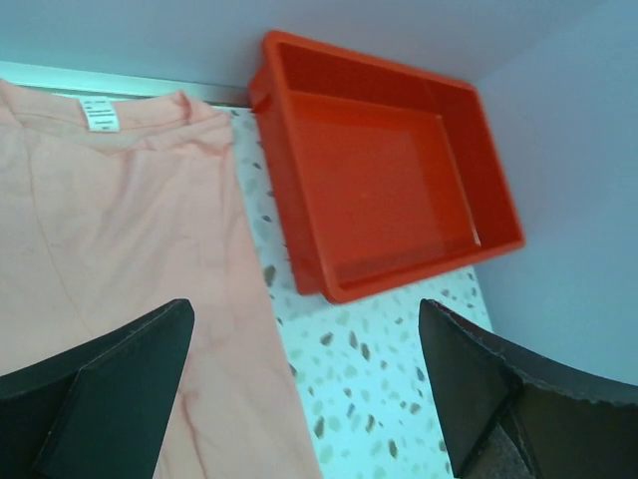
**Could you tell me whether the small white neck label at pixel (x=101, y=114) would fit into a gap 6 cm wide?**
yep

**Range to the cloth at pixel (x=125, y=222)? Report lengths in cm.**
34.0 cm

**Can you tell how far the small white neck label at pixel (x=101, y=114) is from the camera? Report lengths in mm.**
350 mm

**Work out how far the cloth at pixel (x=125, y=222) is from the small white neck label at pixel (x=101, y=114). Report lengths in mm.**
103 mm

